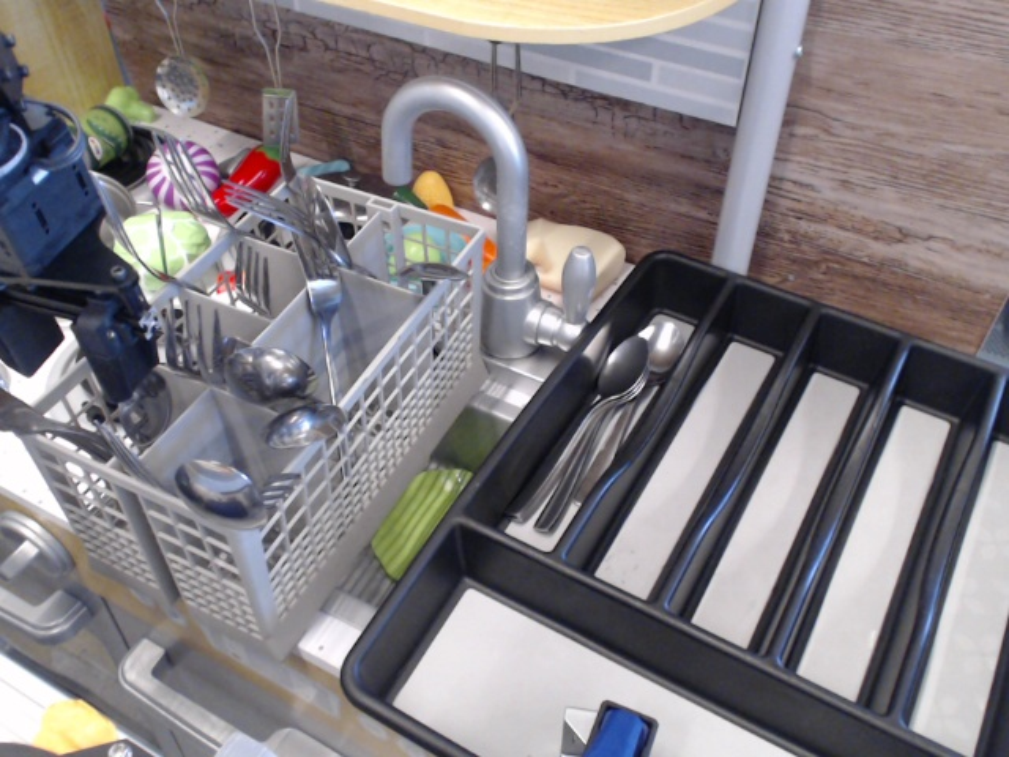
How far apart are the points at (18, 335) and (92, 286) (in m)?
0.08
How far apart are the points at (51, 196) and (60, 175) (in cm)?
0.9
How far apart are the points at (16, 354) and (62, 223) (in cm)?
7.6
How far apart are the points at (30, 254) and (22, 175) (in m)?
0.03
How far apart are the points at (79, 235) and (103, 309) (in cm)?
3.3
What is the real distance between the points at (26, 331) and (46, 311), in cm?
3.6
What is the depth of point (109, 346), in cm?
36.6
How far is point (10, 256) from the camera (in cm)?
34.7
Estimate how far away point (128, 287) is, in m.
0.35
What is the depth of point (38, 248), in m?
0.35
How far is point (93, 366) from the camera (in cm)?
37.8
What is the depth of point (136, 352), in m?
0.40
